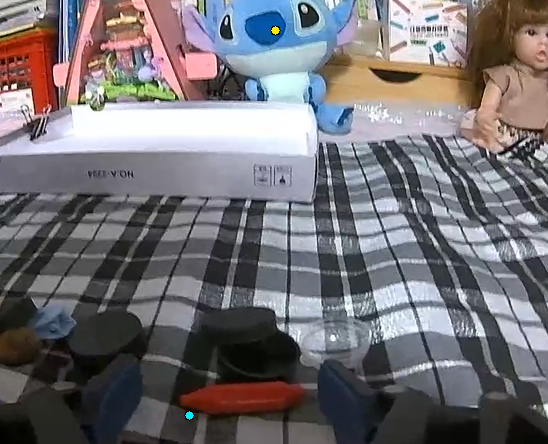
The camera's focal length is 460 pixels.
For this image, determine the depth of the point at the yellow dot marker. Its depth is about 49.9 cm.
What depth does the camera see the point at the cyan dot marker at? Roughly 15.8 cm.
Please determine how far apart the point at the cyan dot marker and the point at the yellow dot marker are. Just about 44.8 cm.
